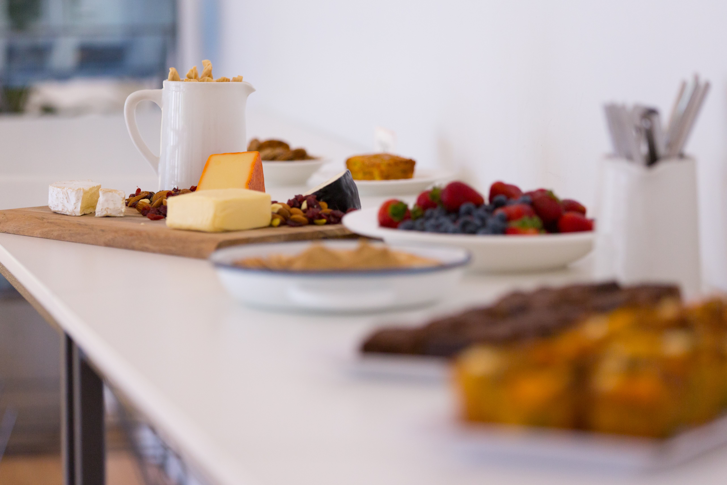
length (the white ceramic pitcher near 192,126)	0.18 metres
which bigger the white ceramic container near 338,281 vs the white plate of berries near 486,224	The white plate of berries
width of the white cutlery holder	0.09 metres
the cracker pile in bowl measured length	0.19 metres
